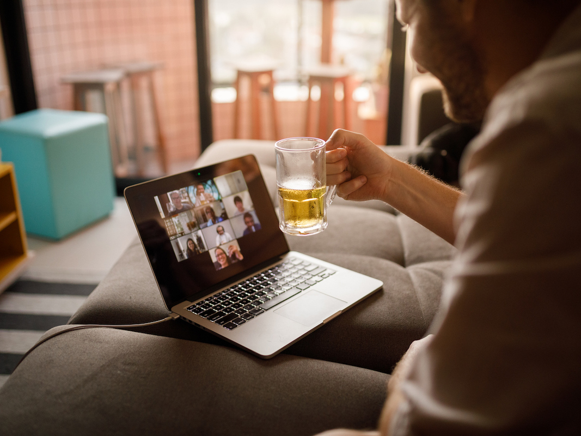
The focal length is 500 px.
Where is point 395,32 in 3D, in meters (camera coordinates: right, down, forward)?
(0.67, -1.18, 3.17)

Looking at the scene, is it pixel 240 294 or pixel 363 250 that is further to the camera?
pixel 363 250

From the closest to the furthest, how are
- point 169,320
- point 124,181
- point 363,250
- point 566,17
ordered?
point 566,17 < point 169,320 < point 363,250 < point 124,181

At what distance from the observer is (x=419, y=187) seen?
1125 millimetres

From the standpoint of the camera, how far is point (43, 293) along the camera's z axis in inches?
84.6

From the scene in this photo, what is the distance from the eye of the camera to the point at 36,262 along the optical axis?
242cm

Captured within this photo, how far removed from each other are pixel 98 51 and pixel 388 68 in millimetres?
2030

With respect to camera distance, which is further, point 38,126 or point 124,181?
point 124,181

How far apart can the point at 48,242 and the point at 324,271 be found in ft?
6.57

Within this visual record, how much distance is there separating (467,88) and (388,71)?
109 inches

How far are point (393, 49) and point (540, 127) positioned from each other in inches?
118

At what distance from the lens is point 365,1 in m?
3.42

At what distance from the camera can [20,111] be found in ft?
11.3

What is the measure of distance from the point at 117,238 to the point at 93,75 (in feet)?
4.18

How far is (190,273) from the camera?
106cm

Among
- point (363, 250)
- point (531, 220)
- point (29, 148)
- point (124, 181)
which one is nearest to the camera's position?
point (531, 220)

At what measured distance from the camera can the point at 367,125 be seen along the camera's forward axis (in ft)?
12.6

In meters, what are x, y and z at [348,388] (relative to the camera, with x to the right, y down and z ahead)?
(0.10, 0.29, 0.84)

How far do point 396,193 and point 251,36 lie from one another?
2.78 m

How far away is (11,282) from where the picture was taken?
7.11ft

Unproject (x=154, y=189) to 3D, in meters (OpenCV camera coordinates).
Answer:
(-0.29, -0.06, 1.05)

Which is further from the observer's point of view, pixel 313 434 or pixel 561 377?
pixel 313 434

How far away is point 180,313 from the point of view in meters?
1.00
